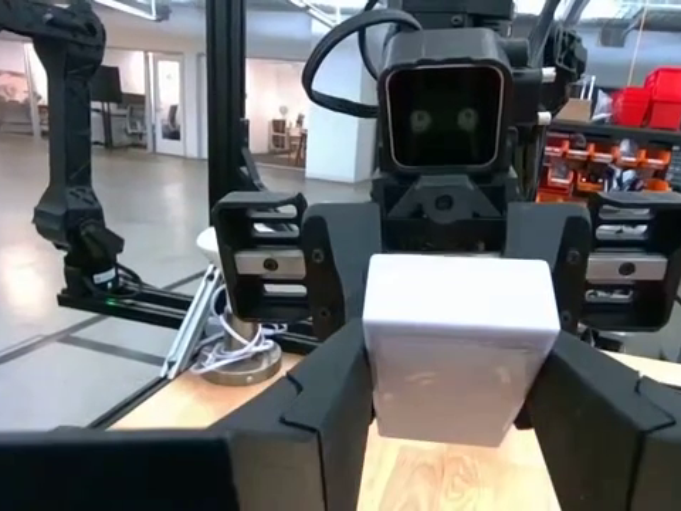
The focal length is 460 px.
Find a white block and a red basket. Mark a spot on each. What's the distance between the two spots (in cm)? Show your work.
White block: pixel (460, 311), depth ≈ 8.0 cm
Red basket: pixel (668, 83), depth ≈ 183.0 cm
Difference across the image ≈ 128.6 cm
Depth difference = 183.0 - 8.0 = 175.0 cm
Distance = √(difference across the image² + depth difference²) = √(128.6² + 175.0²) = 217.2 cm
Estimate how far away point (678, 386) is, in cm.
57.9
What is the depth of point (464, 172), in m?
0.187
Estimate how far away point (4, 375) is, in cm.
186.0
